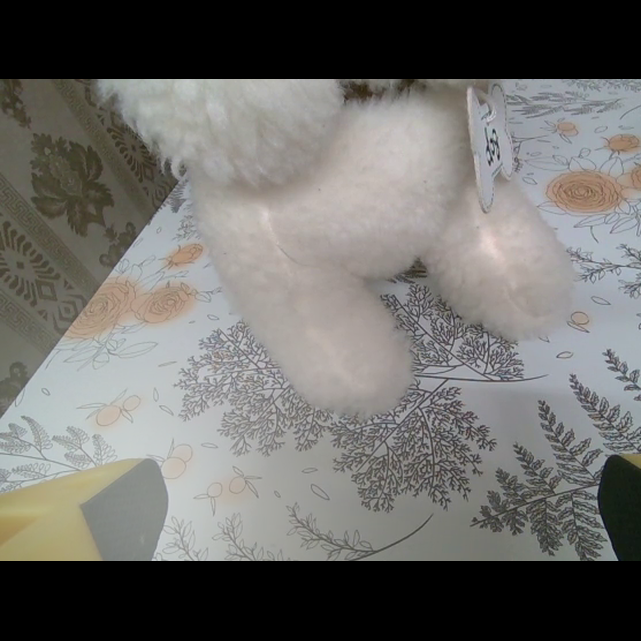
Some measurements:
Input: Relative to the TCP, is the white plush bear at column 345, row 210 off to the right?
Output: no
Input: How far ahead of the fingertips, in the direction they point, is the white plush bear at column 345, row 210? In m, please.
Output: around 0.066 m
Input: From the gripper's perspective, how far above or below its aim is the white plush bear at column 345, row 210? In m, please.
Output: 0.041 m up
